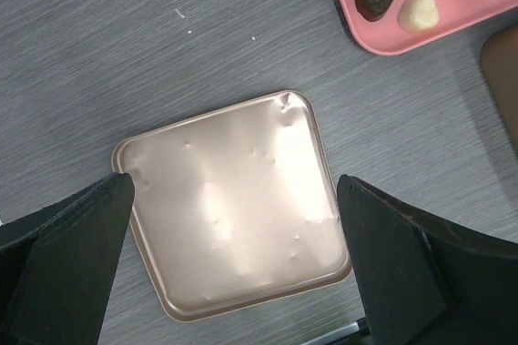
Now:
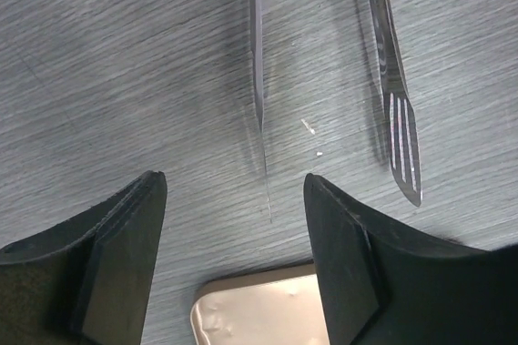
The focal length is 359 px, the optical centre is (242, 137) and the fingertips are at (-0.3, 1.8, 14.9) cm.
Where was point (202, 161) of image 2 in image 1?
[115, 44]
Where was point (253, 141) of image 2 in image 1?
[146, 27]
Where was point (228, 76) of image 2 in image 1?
out of view
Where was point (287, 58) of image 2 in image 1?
out of view
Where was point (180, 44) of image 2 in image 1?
out of view
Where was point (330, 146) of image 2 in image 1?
[195, 26]
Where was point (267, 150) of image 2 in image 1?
[155, 32]
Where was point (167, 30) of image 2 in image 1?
out of view
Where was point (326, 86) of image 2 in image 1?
out of view
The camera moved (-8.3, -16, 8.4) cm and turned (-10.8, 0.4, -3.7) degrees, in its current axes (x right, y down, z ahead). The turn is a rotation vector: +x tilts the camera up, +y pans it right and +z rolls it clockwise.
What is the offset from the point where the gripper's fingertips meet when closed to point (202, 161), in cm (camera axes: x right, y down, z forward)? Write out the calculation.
Match in image 1: (115, 44)
Lens distortion: small
With the camera's turn undone = (115, 44) rotated by (10.8, -0.4, 3.7) degrees = (112, -42)
Parallax in y = -42 − 161 = -203 px
Pixels from centre = -42 − 137 = -179 px
Depth = (focal length × move down − pixels from centre × move ahead) ÷ parallax = (359 × (-16) − (-179) × 8.4) ÷ (-203) = (-5744 − (-1503.6)) ÷ (-203) = -4240.4 ÷ (-203) = 20.9 cm
Right of the camera = (x − centre x) × depth ÷ focal length = (202 − 242) × 20.9 ÷ 359 = -2.3 cm
Down from the camera = (y − centre y) × depth ÷ focal length = (161 − 137) × 20.9 ÷ 359 = 1.4 cm
Offset = (right, down, depth) − fingertips = (-2.3, 1.4, 20.9) − (-0.3, 1.8, 14.9) = (-2.0, -0.4, 6.0) cm
Would the fingertips close on that exact spot? no
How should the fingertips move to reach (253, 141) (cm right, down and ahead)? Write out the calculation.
Match in image 1: (146, 27)
Lens distortion: small
With the camera's turn undone = (146, 27) rotated by (10.8, -0.4, 3.7) degrees = (145, -60)
Parallax in y = -60 − 141 = -201 px
Pixels from centre = -60 − 137 = -197 px
Depth = (focal length × move down − pixels from centre × move ahead) ÷ parallax = (359 × (-16) − (-197) × 8.4) ÷ (-201) = (-5744 − (-1654.8)) ÷ (-201) = -4089.2 ÷ (-201) = 20.3 cm
Right of the camera = (x − centre x) × depth ÷ focal length = (253 − 242) × 20.3 ÷ 359 = 0.6 cm
Down from the camera = (y − centre y) × depth ÷ focal length = (141 − 137) × 20.3 ÷ 359 = 0.2 cm
Offset = (right, down, depth) − fingertips = (0.6, 0.2, 20.3) − (-0.3, 1.8, 14.9) = (0.9, -1.6, 5.4) cm
Would the fingertips close on that exact spot? no
